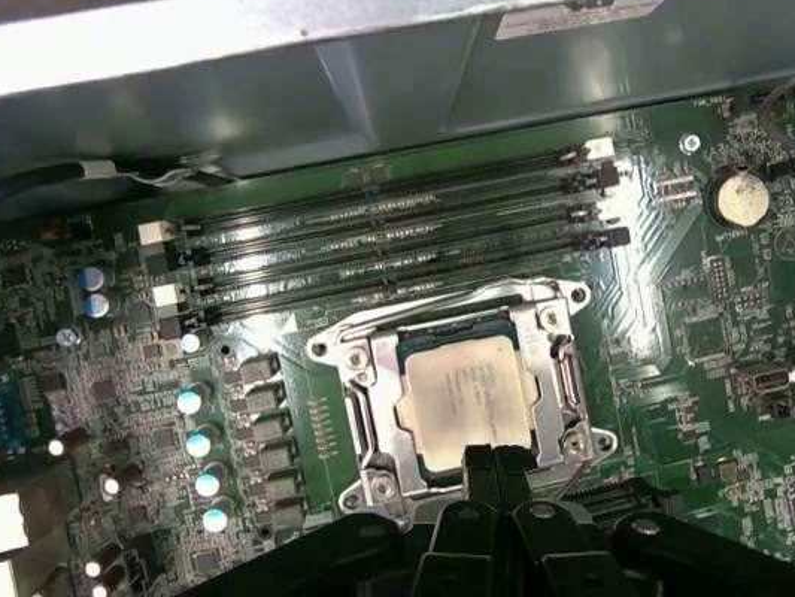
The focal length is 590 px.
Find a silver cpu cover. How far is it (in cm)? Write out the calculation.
Location: (501, 387)
Endpoints: (350, 423), (578, 372)
Apparent size = √((578 − 350)² + (423 − 372)²) = 234 px
True size ≈ 8.2 cm
Distance = focal length × true size ÷ apparent size = 590 × 8.2 ÷ 234 = 20.7 cm
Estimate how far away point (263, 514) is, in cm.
20.7
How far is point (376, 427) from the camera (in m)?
0.205
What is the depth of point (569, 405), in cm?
21.1
